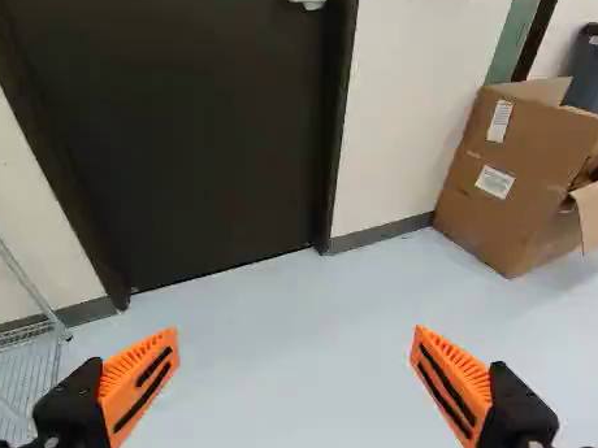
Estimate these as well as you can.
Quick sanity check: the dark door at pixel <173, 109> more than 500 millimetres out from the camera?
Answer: yes
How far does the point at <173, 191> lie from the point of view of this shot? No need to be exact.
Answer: about 119 centimetres
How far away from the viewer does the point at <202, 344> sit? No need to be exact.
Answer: about 110 centimetres
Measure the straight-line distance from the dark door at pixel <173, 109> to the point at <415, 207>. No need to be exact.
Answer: about 122 centimetres
